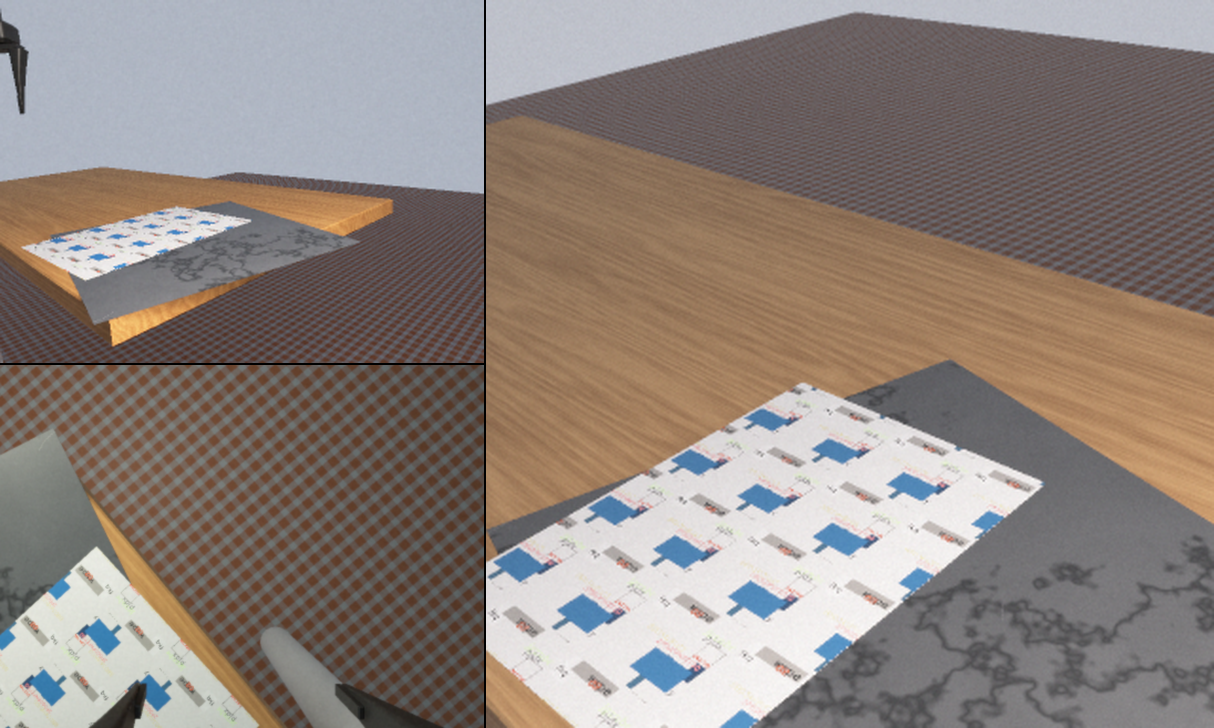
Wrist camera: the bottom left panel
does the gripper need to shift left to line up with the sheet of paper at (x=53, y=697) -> yep
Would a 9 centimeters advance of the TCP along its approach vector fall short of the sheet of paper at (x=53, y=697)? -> yep
